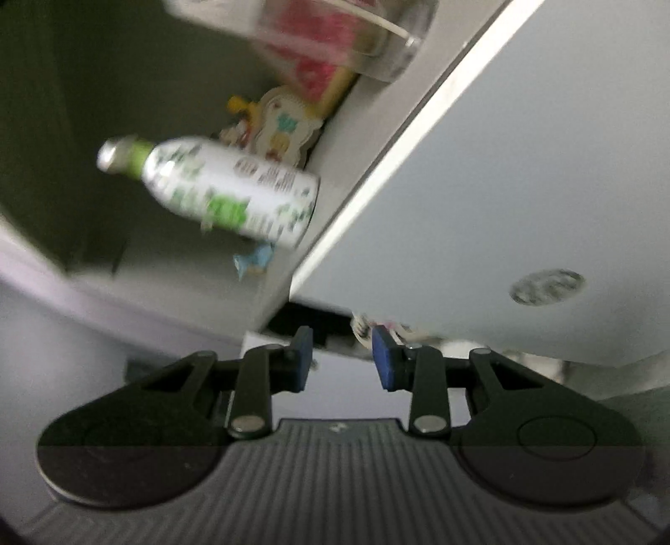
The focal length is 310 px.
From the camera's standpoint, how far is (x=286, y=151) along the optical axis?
47.4cm

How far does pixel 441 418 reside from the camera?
6.0 centimetres

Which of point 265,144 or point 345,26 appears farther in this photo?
point 265,144

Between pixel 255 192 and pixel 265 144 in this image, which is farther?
pixel 265 144

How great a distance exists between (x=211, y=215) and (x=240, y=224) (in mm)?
31

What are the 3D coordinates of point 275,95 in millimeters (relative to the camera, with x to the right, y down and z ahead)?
(-99, -274, 409)

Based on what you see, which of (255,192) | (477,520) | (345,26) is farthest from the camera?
(255,192)

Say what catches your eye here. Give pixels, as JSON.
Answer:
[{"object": "closed white door", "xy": [524, 189]}]

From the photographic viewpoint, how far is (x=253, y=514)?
0.117ft

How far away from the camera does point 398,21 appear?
0.141 metres

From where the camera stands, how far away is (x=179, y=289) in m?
0.604

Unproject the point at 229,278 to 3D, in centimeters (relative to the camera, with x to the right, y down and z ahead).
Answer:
(-24.4, 0.7, 65.1)

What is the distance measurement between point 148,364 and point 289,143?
64.9 cm

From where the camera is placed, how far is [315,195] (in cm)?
27.9

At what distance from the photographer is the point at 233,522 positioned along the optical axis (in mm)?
34

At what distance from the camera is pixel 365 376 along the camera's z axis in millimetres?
669

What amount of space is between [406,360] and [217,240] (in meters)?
0.654

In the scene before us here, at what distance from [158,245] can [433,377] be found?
2.290 feet
